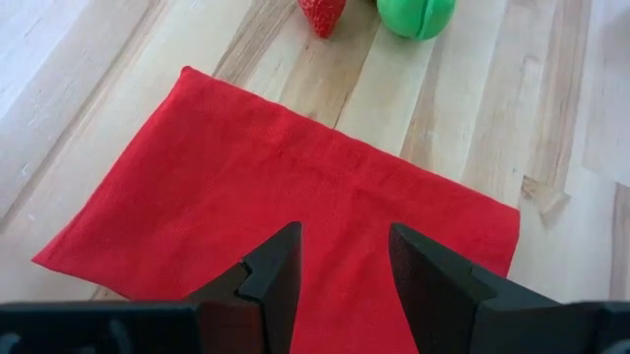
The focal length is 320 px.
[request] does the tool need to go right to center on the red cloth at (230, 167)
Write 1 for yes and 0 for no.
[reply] 0
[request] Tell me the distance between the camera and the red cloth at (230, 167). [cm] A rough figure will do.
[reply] 19 cm.
